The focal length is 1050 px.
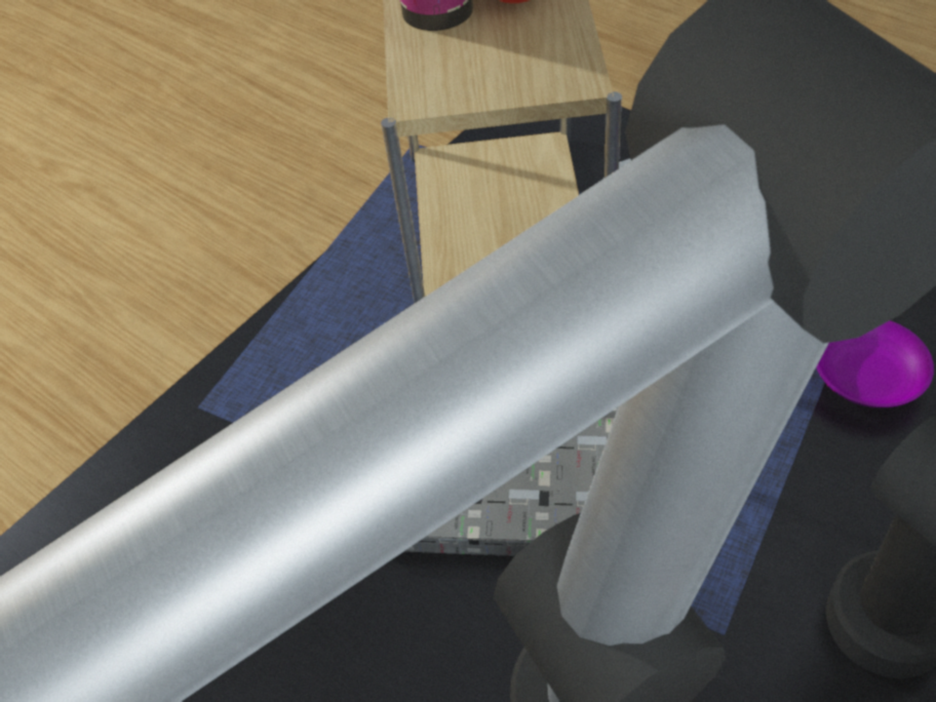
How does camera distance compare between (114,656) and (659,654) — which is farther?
(659,654)

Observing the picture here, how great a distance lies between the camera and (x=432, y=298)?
0.38 meters

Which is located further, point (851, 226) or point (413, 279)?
point (413, 279)

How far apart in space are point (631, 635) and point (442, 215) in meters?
0.58

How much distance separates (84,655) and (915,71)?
13.73 inches

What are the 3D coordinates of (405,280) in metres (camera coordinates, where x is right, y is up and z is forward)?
(-0.062, 0.070, 1.035)

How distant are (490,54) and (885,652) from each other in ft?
1.71

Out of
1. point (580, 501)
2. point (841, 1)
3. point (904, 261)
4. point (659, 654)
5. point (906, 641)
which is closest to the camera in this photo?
point (904, 261)

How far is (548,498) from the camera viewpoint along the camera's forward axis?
839 millimetres

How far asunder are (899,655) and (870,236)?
474 mm

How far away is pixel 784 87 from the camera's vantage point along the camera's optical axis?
0.37 metres

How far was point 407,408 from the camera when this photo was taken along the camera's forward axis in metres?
0.36

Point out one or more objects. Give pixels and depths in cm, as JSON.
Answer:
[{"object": "bowl", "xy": [877, 367], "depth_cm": 91.8}]

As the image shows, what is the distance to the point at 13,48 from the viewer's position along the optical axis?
3034mm

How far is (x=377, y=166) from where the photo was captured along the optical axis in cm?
258.1

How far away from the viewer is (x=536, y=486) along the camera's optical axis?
847 mm

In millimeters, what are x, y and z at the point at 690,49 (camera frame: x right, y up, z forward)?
(84, 113, 392)

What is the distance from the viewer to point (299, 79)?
2.83 m
